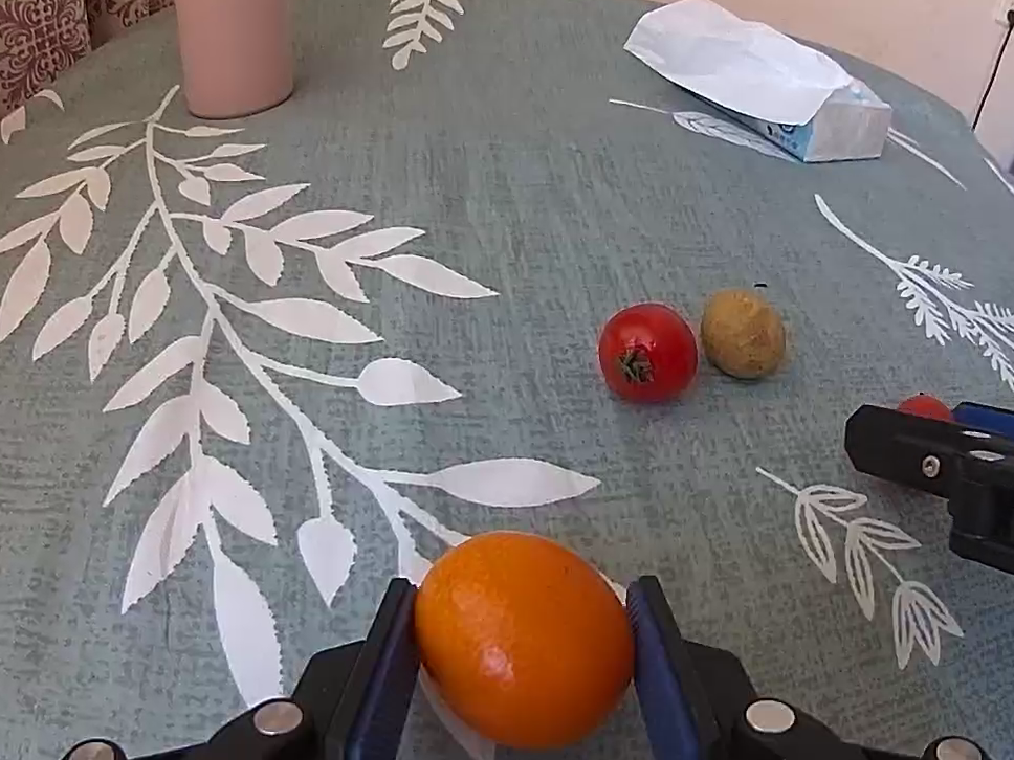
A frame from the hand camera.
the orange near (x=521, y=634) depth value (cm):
9.9
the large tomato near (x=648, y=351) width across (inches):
1.1
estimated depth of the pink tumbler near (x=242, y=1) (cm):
25.4
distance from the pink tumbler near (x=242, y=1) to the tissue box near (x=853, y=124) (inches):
13.7
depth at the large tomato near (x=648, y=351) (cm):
17.3
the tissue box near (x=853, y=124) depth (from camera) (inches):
12.5
